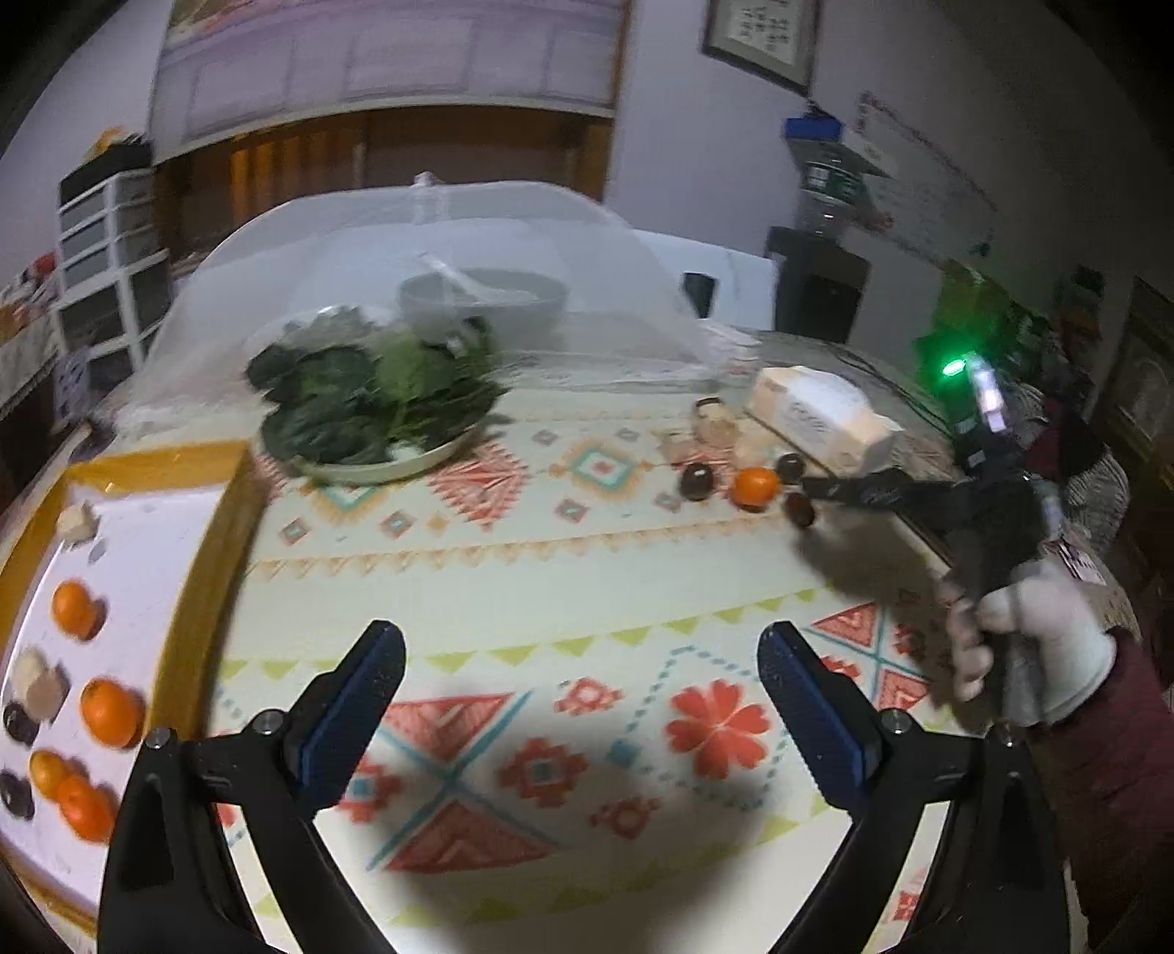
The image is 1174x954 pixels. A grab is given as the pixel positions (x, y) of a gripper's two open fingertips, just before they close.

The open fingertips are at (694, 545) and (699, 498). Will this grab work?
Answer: No

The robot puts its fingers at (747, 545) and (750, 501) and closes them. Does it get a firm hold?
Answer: No

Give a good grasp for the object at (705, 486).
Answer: [[679, 465], [683, 514]]

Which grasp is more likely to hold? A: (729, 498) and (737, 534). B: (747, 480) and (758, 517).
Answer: B

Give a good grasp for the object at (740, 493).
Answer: [[718, 490], [783, 505]]

